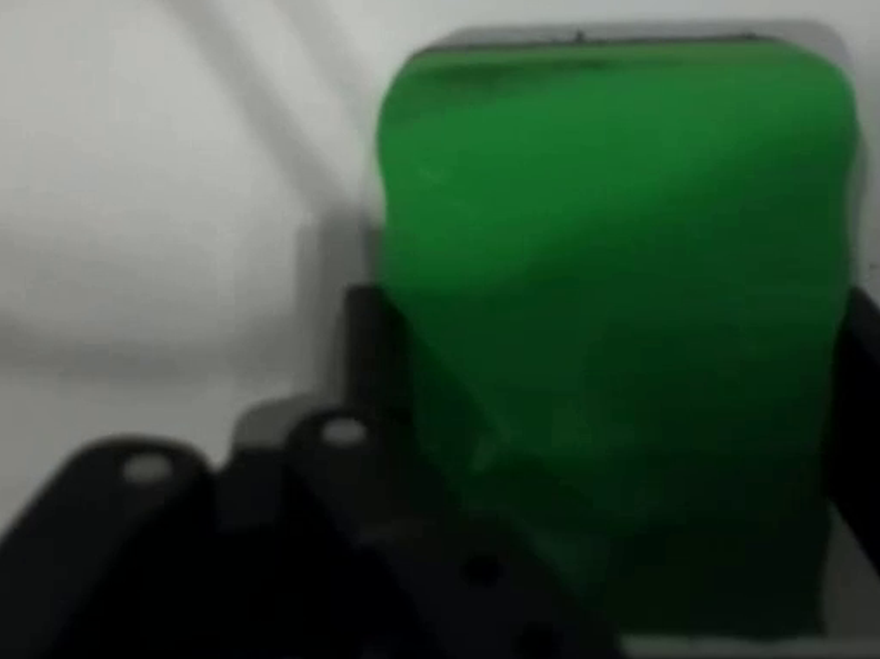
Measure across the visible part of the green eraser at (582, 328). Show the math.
True span ≈ 5.1 cm
Endpoints: (406, 321), (832, 340)
Apparent span = √((832 - 406)² + (340 - 321)²) = 426 px
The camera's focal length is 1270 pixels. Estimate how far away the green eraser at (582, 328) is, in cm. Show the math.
Depth = focal length · true span / apparent span = 1270 · 5.1 / 426 = 15.2 cm
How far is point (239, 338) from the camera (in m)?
0.181
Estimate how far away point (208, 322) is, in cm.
18.1
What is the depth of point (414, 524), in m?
0.103
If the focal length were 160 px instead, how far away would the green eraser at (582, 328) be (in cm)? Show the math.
Depth = focal length · true span / apparent span = 160 · 5.1 / 426 = 1.9 cm
